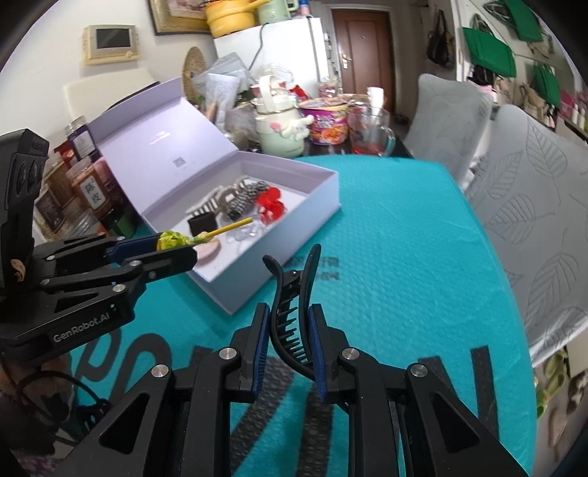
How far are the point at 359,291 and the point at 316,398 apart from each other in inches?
4.65

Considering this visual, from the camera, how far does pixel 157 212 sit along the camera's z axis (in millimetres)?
328

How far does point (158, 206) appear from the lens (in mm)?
326

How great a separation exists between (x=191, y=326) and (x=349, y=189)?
1.004 ft

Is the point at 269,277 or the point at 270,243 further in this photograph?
the point at 269,277

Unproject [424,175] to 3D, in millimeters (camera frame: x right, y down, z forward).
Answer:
(241, -134, 336)

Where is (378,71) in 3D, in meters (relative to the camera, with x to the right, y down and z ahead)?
(1.449, -2.915, 2.599)

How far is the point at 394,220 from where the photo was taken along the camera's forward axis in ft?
0.952

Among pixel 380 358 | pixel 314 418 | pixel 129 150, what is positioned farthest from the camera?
pixel 129 150

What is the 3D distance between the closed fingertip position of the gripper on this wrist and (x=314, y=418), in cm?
10.8

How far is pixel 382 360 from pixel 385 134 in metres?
0.393

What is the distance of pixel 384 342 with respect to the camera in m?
0.186

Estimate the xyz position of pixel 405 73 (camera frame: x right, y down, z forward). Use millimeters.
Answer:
(1696, -2586, 2217)

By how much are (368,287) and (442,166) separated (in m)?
0.312

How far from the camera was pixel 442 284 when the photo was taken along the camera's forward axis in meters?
0.212

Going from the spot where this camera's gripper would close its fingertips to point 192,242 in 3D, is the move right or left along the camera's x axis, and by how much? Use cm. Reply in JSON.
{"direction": "left", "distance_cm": 7.1}

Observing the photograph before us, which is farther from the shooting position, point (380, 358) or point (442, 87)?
point (442, 87)

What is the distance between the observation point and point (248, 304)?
0.793 ft

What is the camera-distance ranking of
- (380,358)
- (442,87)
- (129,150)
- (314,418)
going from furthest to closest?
(442,87)
(129,150)
(380,358)
(314,418)

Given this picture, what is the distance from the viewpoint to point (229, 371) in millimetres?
70

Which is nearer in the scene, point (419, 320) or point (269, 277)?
point (419, 320)

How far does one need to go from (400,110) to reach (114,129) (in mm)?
3847

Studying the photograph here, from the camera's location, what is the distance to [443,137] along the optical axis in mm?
553

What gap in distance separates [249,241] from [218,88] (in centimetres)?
51.6

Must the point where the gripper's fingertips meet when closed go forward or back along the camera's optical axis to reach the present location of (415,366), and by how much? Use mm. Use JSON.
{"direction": "back", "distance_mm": 66}

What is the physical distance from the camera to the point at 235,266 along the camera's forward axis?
0.215 meters

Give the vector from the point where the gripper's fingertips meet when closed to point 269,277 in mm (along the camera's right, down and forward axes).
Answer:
(-24, -5, 133)
